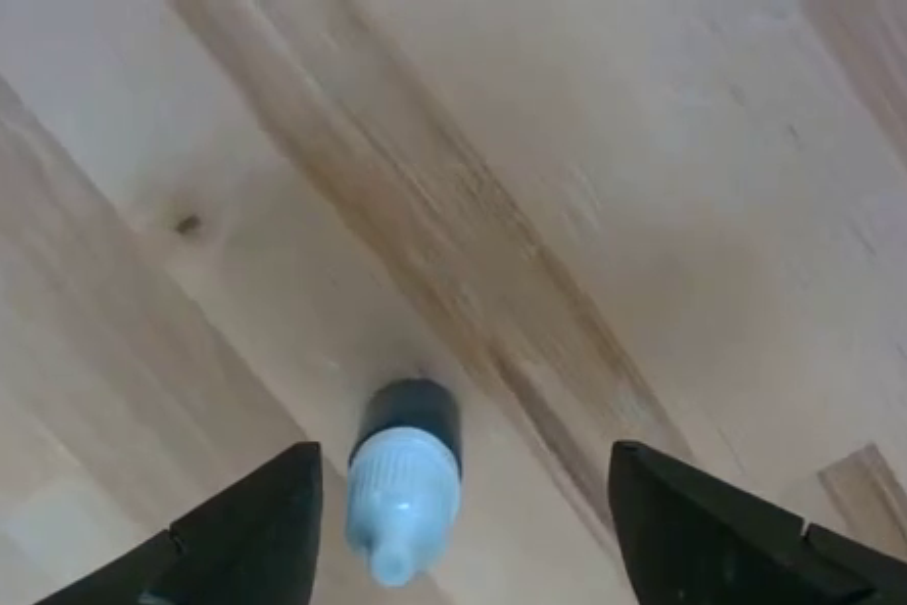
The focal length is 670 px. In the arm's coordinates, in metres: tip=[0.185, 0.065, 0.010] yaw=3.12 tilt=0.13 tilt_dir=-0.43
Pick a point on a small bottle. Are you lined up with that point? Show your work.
Small bottle: at (405, 462)
Going straight down, the gripper lands at: (484, 428)
Gap right in the picture: about -0.010 m
Gap up in the picture: about 0.008 m (as if seen from straight overhead; perspective puts the point's pixel below the landing spot)
Picture right, in the arm's axes = (cos(yaw), sin(yaw)) = (cos(3.12), sin(3.12)) = (-1.000, 0.022)
Picture up, in the arm's axes = (-sin(yaw), cos(yaw)) = (-0.022, -1.000)
Move = gap right * picture right + gap up * picture up = -0.010 * (-1.000, 0.022) + 0.008 * (-0.022, -1.000) = (0.010, -0.008) m
Goal = tip + move = (0.185, 0.065) + (0.010, -0.008) = (0.195, 0.057) m
Length of the move = sqrt(0.010^2 + (-0.008)^2) = 0.013 m
Lined up (within 0.02 m)? 0.013 < 0.02, so yes
